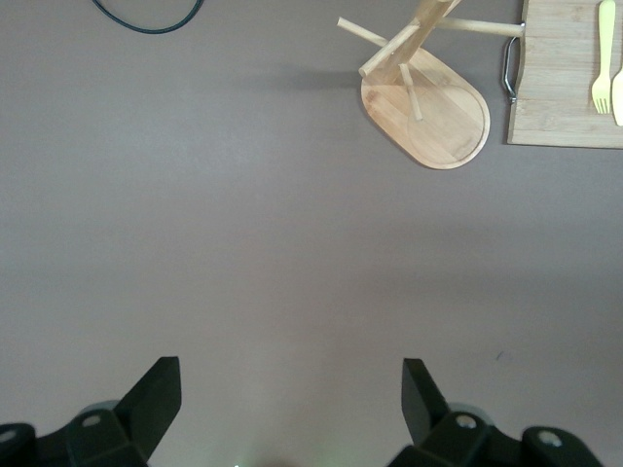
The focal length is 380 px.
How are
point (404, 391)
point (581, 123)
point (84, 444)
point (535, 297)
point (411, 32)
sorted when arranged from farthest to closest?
1. point (535, 297)
2. point (581, 123)
3. point (411, 32)
4. point (404, 391)
5. point (84, 444)

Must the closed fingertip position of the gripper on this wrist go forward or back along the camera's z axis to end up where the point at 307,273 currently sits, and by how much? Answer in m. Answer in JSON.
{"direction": "forward", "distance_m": 0.474}

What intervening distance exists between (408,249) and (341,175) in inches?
6.52

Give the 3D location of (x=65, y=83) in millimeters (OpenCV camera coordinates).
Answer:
(-401, -249, 602)

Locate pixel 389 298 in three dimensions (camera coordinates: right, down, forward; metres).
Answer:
(0.128, 0.103, 0.641)

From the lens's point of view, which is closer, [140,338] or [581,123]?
[581,123]

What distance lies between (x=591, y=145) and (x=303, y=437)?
0.687 m

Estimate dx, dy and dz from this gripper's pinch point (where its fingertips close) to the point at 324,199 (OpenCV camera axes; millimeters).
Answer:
(27, -124, 455)

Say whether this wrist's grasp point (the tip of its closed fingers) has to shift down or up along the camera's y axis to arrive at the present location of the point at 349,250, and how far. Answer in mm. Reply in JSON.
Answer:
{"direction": "up", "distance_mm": 41}

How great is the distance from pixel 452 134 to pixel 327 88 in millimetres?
209

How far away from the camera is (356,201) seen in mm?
618

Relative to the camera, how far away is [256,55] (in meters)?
0.588

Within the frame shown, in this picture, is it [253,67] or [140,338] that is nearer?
[253,67]

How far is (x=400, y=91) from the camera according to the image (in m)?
0.580

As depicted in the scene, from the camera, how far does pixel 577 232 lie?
24.19 inches

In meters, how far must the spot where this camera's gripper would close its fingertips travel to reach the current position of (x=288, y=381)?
0.543

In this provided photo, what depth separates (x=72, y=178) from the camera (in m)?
0.625

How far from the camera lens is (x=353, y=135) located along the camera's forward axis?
602 millimetres

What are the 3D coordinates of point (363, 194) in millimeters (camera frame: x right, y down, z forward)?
(80, -71, 616)

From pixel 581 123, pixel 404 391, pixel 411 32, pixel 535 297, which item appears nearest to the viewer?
pixel 404 391

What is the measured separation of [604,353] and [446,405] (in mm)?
716

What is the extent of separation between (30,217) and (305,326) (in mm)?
504

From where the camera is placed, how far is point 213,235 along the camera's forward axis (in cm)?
63.3

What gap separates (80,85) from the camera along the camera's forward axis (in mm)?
602

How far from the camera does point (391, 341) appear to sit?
65.3 cm

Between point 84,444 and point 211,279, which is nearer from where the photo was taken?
point 84,444

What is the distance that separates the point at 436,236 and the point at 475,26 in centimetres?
34.1
